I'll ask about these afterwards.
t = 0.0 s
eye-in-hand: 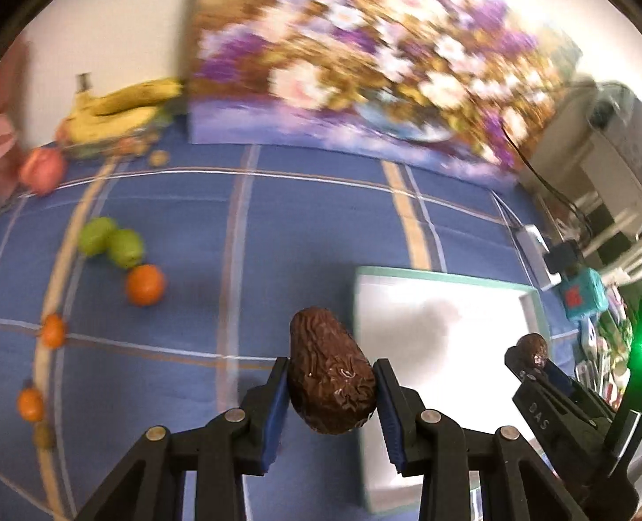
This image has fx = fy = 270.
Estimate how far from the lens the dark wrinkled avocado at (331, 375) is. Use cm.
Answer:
9.5 cm.
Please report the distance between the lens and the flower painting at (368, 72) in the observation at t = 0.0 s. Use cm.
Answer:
29.9 cm.
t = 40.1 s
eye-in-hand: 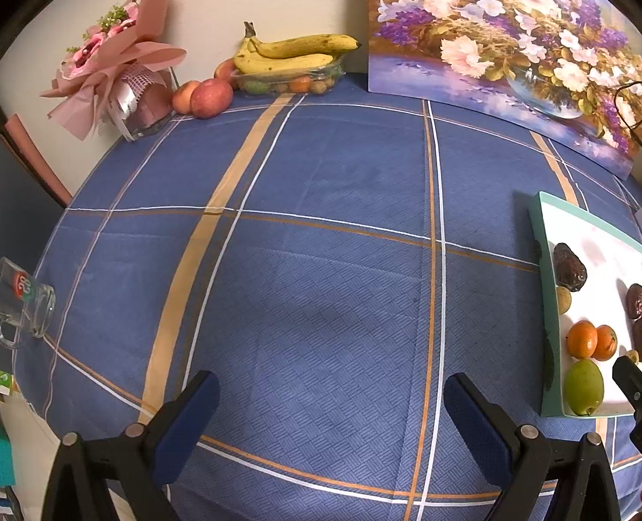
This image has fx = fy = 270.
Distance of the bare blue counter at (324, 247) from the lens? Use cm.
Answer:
23.9 cm.
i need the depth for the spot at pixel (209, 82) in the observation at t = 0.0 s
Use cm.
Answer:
28.4 cm.
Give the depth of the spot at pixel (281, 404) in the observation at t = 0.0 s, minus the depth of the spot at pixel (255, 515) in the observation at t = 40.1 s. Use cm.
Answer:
-4.1 cm.
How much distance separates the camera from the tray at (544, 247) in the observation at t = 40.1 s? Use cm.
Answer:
19.7 cm.
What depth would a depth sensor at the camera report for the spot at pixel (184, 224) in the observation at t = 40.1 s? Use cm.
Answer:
27.5 cm.
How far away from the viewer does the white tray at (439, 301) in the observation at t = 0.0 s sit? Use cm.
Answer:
28.8 cm.
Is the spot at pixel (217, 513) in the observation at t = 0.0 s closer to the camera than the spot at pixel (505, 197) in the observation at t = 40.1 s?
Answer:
Yes.
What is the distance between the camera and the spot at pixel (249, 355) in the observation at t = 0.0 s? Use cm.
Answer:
22.2 cm.
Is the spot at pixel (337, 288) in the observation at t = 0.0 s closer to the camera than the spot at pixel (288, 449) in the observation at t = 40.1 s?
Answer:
No.
